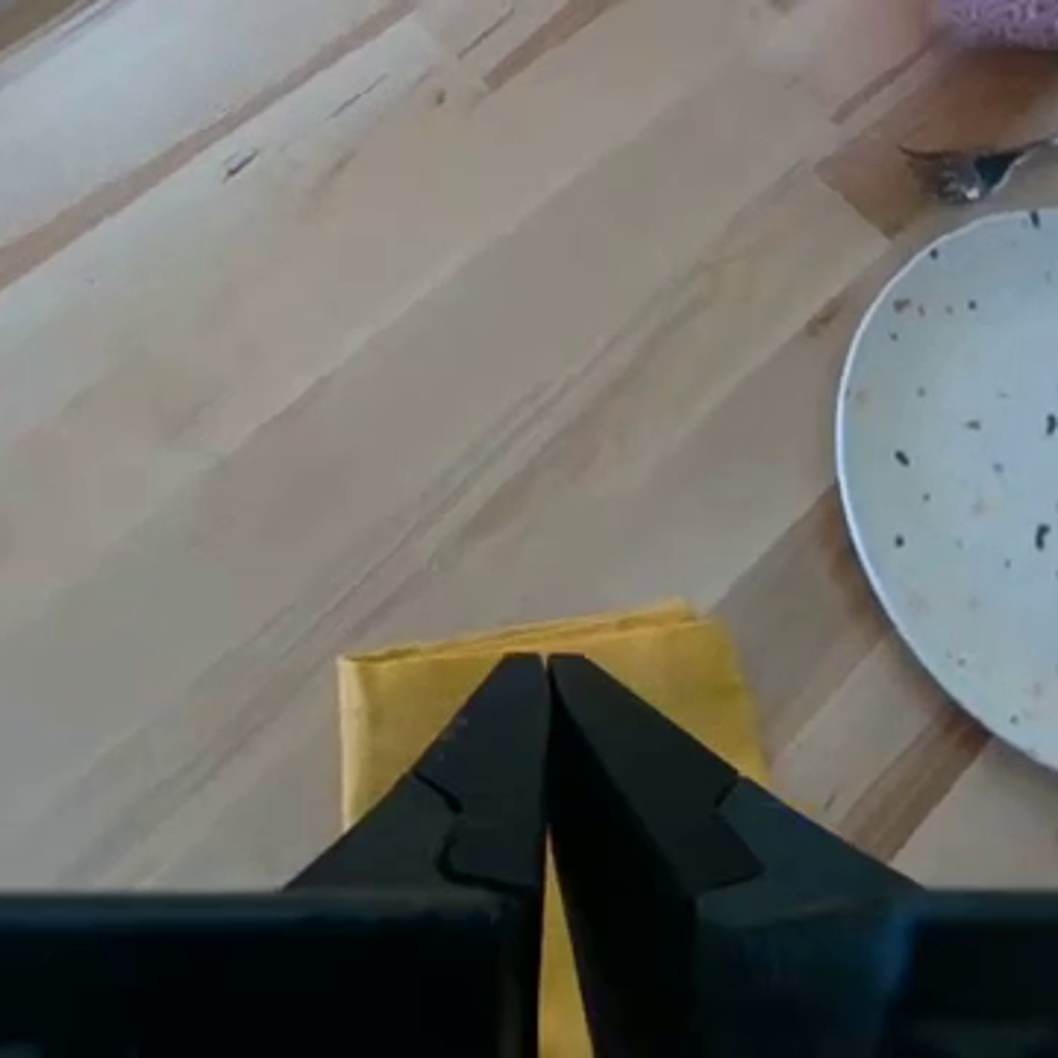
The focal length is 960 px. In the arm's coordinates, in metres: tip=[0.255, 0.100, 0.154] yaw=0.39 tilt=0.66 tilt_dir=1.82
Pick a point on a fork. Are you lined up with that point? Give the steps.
Fork: pixel (959, 174)
Spot straight below the gripper: (451, 785)
Gap right in the picture ≈ 0.188 m
Gap up in the picture ≈ 0.218 m
Picture right, in the arm's axes = (cos(yaw), sin(yaw)) = (cos(0.39), sin(0.39)) = (0.925, 0.380)
Picture up, in the arm's axes = (-sin(yaw), cos(yaw)) = (-0.380, 0.925)
Move = gap right × picture right + gap up × picture up = 0.188 × (0.925, 0.380) + 0.218 × (-0.380, 0.925) = (0.091, 0.273) m
New position = tip + move = (0.255, 0.100) + (0.091, 0.273) = (0.346, 0.373) m
Distance to move = √(0.091² + 0.273²) = 0.288 m
Lined up (within 0.02 m)? 0.288 ≥ 0.02, so no
